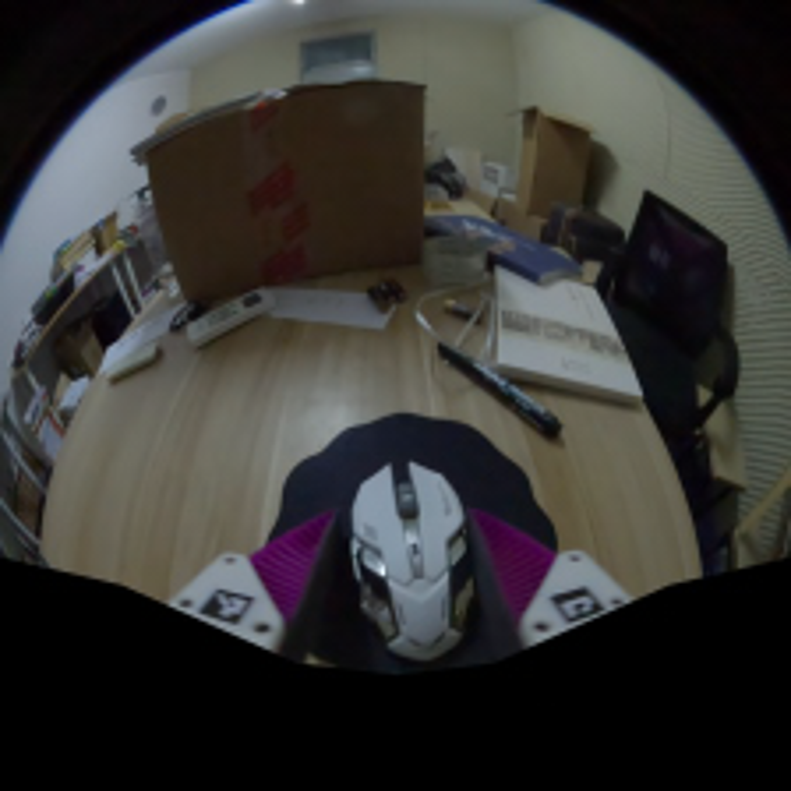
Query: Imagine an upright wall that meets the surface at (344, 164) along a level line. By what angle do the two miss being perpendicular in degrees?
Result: 90
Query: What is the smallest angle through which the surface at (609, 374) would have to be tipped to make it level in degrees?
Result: 2
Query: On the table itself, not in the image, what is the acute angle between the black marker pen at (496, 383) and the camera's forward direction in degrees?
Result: 37
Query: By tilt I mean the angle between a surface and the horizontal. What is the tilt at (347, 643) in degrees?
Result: 3
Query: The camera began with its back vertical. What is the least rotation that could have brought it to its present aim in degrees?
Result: 48
